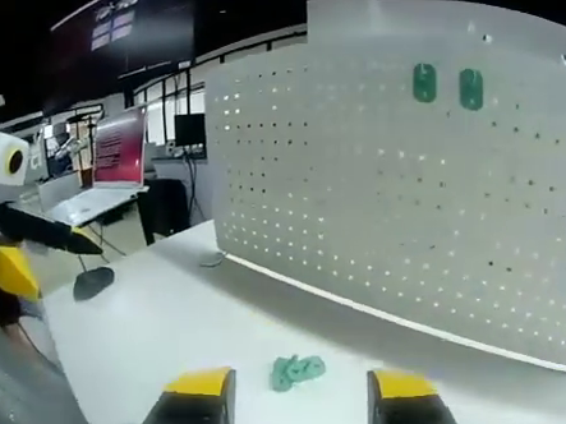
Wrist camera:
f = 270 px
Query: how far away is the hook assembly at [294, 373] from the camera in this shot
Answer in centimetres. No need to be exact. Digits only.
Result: 26
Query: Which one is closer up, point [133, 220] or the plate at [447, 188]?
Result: plate at [447, 188]
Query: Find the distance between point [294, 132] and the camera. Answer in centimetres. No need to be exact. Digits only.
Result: 36
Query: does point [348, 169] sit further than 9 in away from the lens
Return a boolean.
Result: true
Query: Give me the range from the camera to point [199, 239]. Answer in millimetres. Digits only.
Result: 632
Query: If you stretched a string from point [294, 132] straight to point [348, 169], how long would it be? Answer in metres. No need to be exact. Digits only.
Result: 0.09
